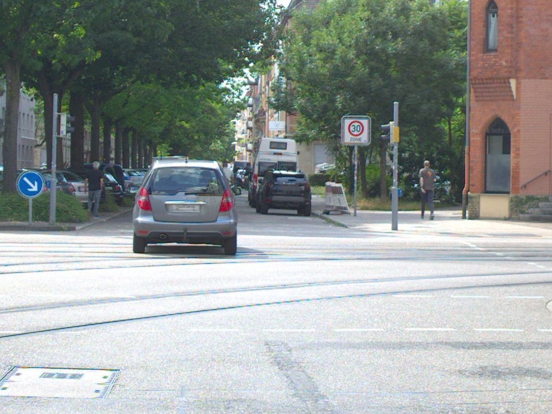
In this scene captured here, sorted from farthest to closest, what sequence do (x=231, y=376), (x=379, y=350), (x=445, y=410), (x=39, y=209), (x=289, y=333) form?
1. (x=39, y=209)
2. (x=289, y=333)
3. (x=379, y=350)
4. (x=231, y=376)
5. (x=445, y=410)

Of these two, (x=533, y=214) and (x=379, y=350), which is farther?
(x=533, y=214)

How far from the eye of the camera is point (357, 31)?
73.9 metres

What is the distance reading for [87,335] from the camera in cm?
1446

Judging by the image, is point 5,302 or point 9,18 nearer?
point 5,302

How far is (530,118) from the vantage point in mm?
49757

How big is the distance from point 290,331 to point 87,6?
1286 inches

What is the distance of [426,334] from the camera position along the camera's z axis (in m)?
15.4

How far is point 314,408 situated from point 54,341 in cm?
394

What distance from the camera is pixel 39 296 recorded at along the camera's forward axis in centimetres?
1796

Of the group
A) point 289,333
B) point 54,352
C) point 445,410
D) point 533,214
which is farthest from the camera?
point 533,214

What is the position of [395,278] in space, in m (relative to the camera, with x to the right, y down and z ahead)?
(1.60, 0.96, 22.29)

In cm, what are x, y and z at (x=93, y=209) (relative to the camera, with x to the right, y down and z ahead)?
(-512, 8, 4638)

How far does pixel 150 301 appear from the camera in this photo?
17956 millimetres

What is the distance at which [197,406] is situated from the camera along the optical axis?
10.4 metres

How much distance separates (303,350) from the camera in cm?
1380

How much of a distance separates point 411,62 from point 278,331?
6018cm

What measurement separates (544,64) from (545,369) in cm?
3746

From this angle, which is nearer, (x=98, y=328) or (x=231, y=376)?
(x=231, y=376)

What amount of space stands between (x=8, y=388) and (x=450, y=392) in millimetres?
3013

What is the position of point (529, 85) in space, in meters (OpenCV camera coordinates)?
(7.56, -3.59, 49.69)

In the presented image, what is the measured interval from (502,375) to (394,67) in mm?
59659

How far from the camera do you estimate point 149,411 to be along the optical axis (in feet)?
33.1
